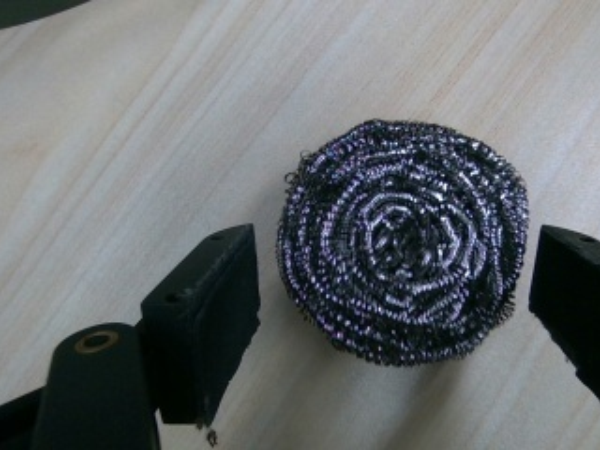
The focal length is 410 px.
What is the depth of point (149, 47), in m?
0.127
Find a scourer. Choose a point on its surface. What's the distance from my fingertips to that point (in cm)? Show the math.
Where the fingertips would meet: at (394, 252), depth ≈ 11.4 cm
Scourer: at (404, 254), depth ≈ 8.4 cm
Forward = object depth − fingertip depth = 8.4 − 11.4 = -3.0 cm
Right of the fingertips ≈ -0.1 cm
Down from the fingertips ≈ -0.2 cm
Distance = √(forward² + right² + down²) = √((-3.0)² + (-0.1)² + (-0.2)²) = 3.0 cm
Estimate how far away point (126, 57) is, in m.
0.127
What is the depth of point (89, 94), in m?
0.125
